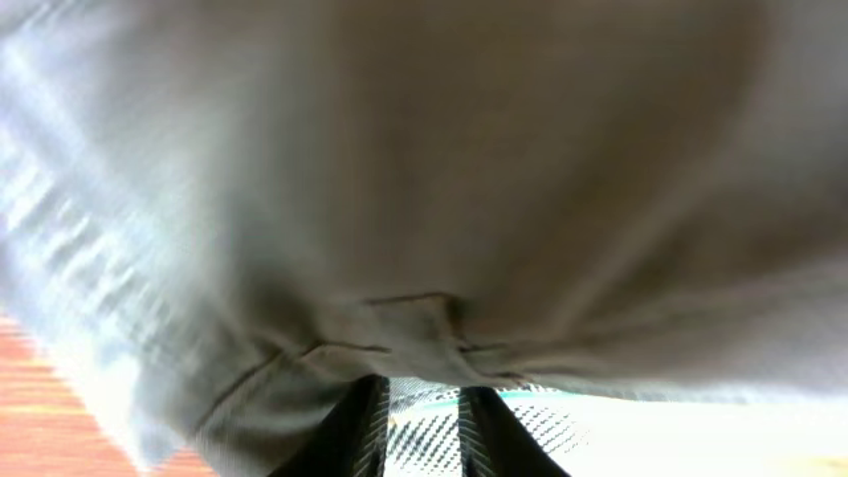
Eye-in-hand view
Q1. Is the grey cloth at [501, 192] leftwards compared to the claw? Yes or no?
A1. no

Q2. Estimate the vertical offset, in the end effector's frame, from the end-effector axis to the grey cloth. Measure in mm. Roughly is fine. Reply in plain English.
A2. 48 mm up in the tool frame.

